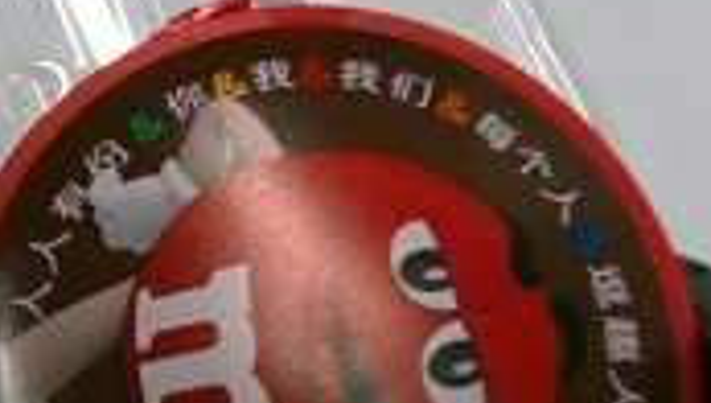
<question>what is distance of the candy jar located at (x=314, y=359) to the camera
a. 8.5 inches
b. 5.1 inches
c. 3.0 inches
d. 14.4 inches</question>
<answer>c</answer>
<question>Depth reading at pixel (x=532, y=220)?
a. 1.7 inches
b. 3.2 inches
c. 0.9 inches</question>
<answer>b</answer>
<question>the camera and pixel (x=347, y=368) more than 2 inches apart?
a. No
b. Yes</question>
<answer>b</answer>
